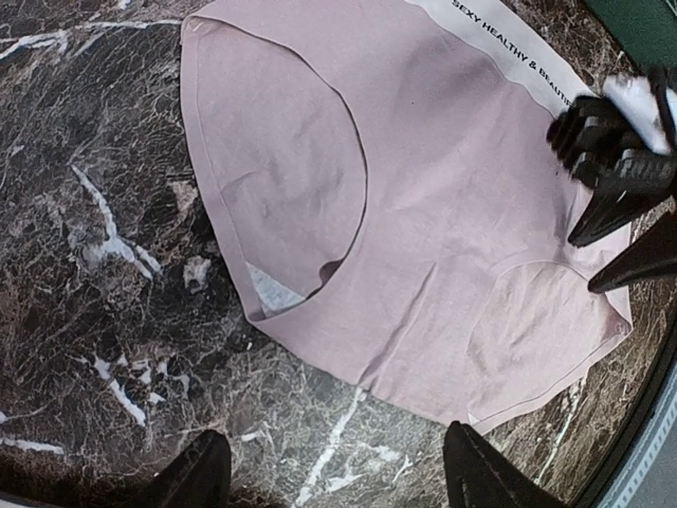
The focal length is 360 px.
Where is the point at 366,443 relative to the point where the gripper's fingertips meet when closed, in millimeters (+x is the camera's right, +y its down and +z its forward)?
(17, 44, 78)

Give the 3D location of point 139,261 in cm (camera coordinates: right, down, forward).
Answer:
(-8.6, 0.3, 15.0)

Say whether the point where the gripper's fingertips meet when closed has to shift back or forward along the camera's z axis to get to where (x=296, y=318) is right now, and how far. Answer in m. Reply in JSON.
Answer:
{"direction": "forward", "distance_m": 0.073}

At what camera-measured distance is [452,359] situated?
183 mm

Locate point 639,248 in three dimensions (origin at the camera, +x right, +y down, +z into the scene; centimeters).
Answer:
(16.2, -0.4, 14.2)

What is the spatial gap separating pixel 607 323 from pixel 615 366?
0.044 meters

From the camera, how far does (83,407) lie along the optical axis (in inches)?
5.45

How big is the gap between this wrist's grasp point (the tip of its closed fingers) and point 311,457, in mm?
87

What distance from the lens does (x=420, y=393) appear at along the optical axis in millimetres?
178

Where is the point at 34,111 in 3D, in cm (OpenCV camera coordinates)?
(-15.5, -7.6, 13.6)

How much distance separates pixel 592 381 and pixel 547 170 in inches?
6.36

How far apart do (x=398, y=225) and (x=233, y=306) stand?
0.089 metres

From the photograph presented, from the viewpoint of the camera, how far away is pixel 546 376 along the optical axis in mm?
199

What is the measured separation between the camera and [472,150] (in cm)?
19.2

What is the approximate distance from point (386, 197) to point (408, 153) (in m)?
0.028

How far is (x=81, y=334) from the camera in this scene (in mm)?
141

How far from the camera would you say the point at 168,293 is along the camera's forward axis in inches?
6.00

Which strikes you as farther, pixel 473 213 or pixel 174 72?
pixel 473 213

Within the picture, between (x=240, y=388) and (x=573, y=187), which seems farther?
(x=573, y=187)

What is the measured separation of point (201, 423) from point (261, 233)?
95 mm

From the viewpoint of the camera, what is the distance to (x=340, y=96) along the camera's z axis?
175 mm

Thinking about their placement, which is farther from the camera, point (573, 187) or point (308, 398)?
point (573, 187)

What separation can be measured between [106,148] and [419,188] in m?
0.159

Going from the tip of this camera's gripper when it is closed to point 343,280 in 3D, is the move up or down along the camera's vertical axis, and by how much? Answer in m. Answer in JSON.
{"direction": "up", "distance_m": 0.042}

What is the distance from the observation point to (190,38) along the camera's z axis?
0.517 ft
